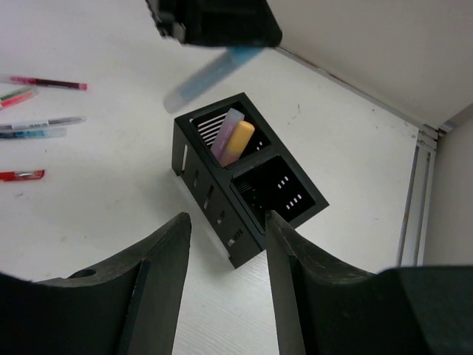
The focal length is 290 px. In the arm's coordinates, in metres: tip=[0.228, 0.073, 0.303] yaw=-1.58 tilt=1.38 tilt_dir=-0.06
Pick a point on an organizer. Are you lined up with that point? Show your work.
Organizer: pixel (235, 194)
Going straight down, the gripper lands at: (189, 292)
Error right in the image: about 0.036 m
Error up in the image: about 0.087 m
Image right, in the arm's axes = (cos(yaw), sin(yaw)) = (cos(-1.58), sin(-1.58)) = (-0.009, -1.000)
Image up, in the arm's axes = (-sin(yaw), cos(yaw)) = (1.000, -0.009)
Move = error right * image right + error up * image up = 0.036 * (-0.009, -1.000) + 0.087 * (1.000, -0.009) = (0.087, -0.037) m
Goal = tip + move = (0.228, 0.073) + (0.087, -0.037) = (0.315, 0.036) m
Distance to move = sqrt(0.087^2 + (-0.037)^2) = 0.095 m
Lined up (within 0.02 m)? 0.095 >= 0.02, so no
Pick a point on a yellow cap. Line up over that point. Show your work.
Yellow cap: pixel (244, 131)
Going straight down, the gripper lands at: (189, 292)
Error right in the image: about 0.048 m
Error up in the image: about 0.180 m
Image right, in the arm's axes = (cos(yaw), sin(yaw)) = (cos(-1.58), sin(-1.58)) = (-0.009, -1.000)
Image up, in the arm's axes = (-sin(yaw), cos(yaw)) = (1.000, -0.009)
Move = error right * image right + error up * image up = 0.048 * (-0.009, -1.000) + 0.180 * (1.000, -0.009) = (0.180, -0.050) m
Goal = tip + move = (0.228, 0.073) + (0.180, -0.050) = (0.408, 0.023) m
Distance to move = sqrt(0.180^2 + (-0.050)^2) = 0.187 m
Lined up to begin with (within 0.02 m)? 0.187 >= 0.02, so no
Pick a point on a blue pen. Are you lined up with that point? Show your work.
Blue pen: pixel (58, 132)
Going straight down, the gripper lands at: (189, 292)
Error right in the image: about -0.218 m
Error up in the image: about 0.223 m
Image right, in the arm's axes = (cos(yaw), sin(yaw)) = (cos(-1.58), sin(-1.58)) = (-0.009, -1.000)
Image up, in the arm's axes = (-sin(yaw), cos(yaw)) = (1.000, -0.009)
Move = error right * image right + error up * image up = -0.218 * (-0.009, -1.000) + 0.223 * (1.000, -0.009) = (0.225, 0.216) m
Goal = tip + move = (0.228, 0.073) + (0.225, 0.216) = (0.453, 0.289) m
Distance to move = sqrt(0.225^2 + 0.216^2) = 0.312 m
Lined up (within 0.02 m)? 0.312 >= 0.02, so no
